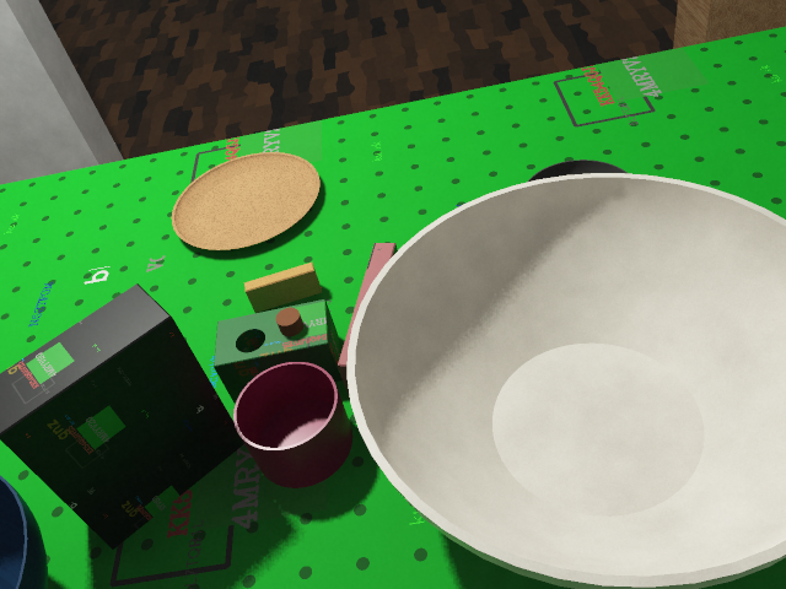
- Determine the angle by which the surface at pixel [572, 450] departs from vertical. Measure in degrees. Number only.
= 90
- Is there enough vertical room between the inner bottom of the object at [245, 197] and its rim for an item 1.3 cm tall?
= No.
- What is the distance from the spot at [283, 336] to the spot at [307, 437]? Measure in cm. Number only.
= 6.6
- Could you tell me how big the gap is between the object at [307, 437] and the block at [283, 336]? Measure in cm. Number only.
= 1.2
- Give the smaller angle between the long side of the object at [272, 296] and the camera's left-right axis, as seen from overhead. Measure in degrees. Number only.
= 14
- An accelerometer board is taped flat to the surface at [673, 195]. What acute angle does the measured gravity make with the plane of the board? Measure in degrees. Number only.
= 10
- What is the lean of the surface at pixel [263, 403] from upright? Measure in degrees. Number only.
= 0
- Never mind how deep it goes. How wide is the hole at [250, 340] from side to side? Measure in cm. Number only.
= 2.0
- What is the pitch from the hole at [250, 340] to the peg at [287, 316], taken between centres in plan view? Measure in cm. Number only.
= 2.8
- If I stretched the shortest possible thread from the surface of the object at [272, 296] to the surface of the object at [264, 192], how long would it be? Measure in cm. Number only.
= 5.8
